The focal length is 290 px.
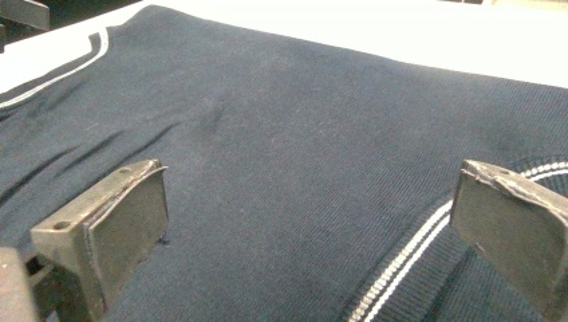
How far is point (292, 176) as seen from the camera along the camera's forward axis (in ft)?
0.60

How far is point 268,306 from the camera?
12.5 centimetres

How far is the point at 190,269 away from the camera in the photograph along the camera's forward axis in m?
0.14

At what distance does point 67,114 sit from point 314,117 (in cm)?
21.7

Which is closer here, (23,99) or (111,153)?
(111,153)

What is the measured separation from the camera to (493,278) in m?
0.13

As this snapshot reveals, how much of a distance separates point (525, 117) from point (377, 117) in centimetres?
10.0

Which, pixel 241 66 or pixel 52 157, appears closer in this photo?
pixel 52 157

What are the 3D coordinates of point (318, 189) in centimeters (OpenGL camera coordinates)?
(2.1, -1.7, -17.4)

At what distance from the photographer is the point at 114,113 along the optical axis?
24.9 centimetres

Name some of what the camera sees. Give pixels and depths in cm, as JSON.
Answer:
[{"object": "garment", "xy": [302, 134], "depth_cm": 21.1}]

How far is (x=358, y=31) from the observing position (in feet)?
1.14

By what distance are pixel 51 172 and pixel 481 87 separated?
0.32m

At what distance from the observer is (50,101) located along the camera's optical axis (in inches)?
10.71

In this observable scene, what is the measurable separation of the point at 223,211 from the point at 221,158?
0.145ft

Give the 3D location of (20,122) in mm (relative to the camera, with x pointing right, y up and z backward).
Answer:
(-226, 34, -249)

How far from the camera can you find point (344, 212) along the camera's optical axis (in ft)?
0.53

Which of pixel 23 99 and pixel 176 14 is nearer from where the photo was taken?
pixel 23 99
